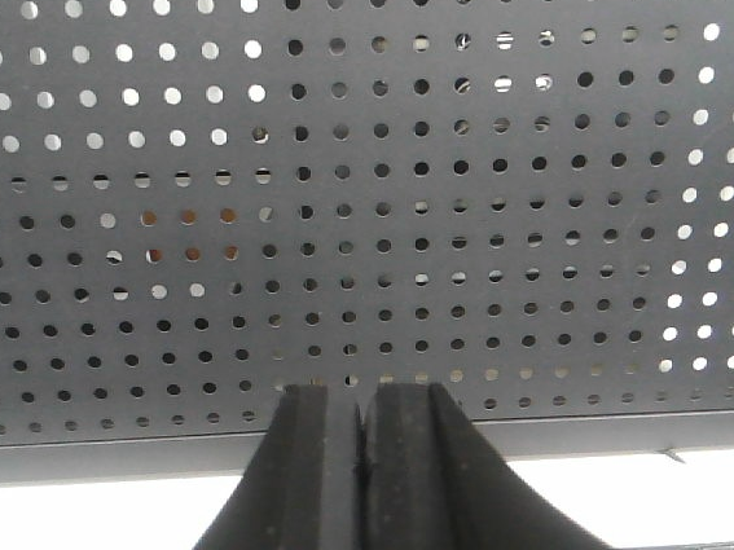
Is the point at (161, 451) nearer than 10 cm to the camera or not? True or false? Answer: False
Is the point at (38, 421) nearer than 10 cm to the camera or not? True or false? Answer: False
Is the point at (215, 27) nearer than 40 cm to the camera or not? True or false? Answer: True
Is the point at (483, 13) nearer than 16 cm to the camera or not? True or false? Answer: False
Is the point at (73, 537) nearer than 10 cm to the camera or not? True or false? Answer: False
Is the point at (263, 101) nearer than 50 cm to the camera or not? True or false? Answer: True
